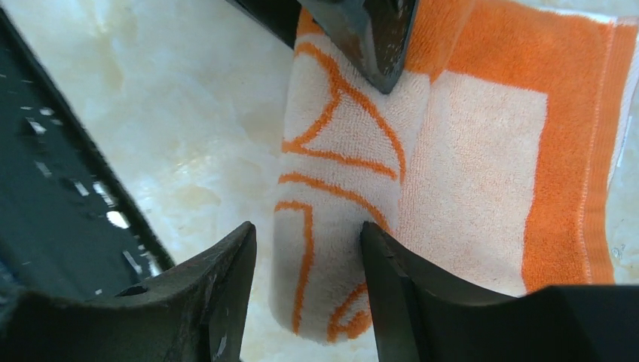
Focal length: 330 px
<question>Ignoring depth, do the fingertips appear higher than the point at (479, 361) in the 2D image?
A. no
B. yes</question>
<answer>B</answer>
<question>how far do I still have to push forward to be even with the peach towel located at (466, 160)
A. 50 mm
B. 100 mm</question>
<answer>A</answer>
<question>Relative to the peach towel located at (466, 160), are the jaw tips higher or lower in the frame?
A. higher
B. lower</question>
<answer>B</answer>
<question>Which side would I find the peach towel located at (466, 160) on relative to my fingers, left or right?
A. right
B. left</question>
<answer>A</answer>
